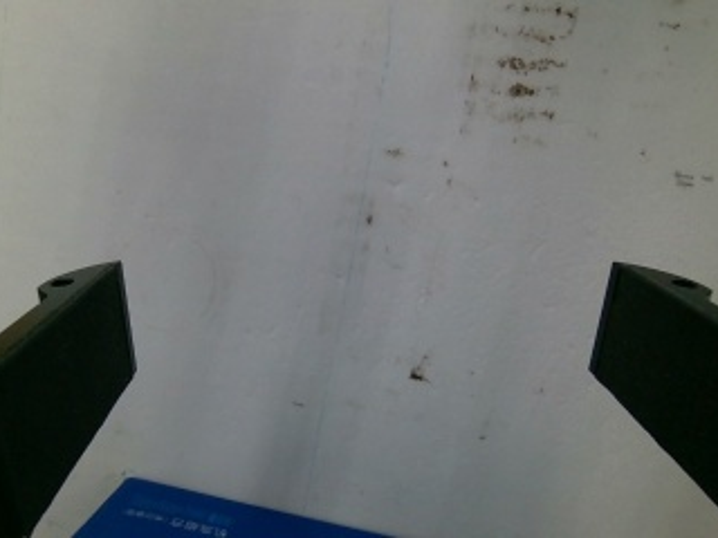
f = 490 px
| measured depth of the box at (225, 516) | 22 centimeters |
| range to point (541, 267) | 23 centimeters |
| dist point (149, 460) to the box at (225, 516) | 5 centimeters |
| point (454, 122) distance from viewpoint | 22 centimeters |
